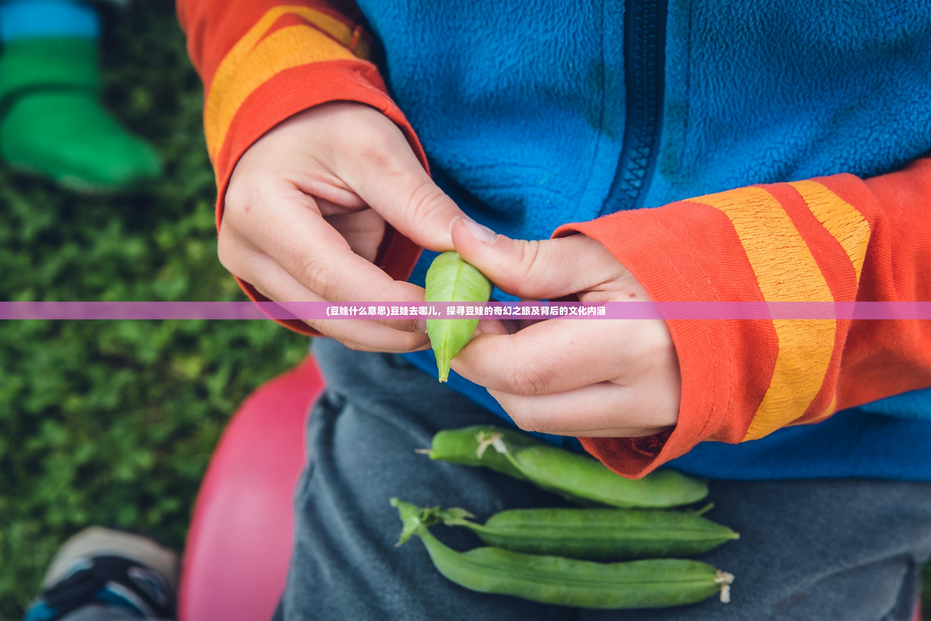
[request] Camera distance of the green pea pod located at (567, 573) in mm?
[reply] approx. 189 mm
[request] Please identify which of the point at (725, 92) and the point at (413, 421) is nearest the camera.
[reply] the point at (725, 92)
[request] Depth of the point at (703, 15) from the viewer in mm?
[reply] approx. 165 mm
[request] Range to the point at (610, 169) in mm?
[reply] approx. 185 mm
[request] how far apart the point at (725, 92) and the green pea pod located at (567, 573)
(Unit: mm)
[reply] approx. 125 mm
